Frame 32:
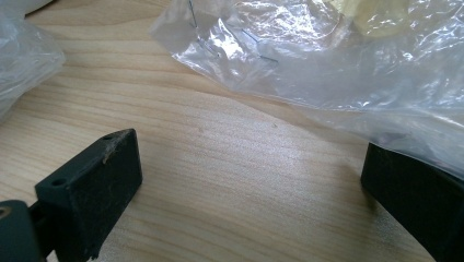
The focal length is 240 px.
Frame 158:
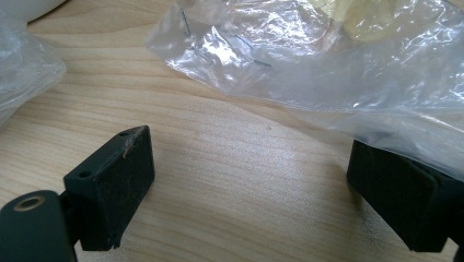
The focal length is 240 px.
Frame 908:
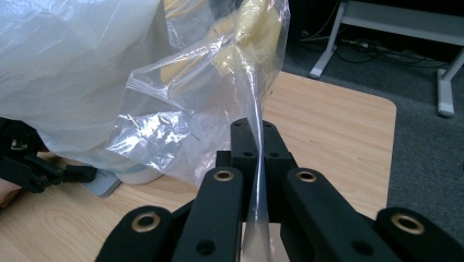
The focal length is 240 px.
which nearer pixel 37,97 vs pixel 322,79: pixel 37,97
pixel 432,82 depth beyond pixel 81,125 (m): 1.31
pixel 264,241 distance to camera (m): 0.08
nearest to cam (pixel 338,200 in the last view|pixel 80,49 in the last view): pixel 338,200 in the last view
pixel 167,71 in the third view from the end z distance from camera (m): 0.12
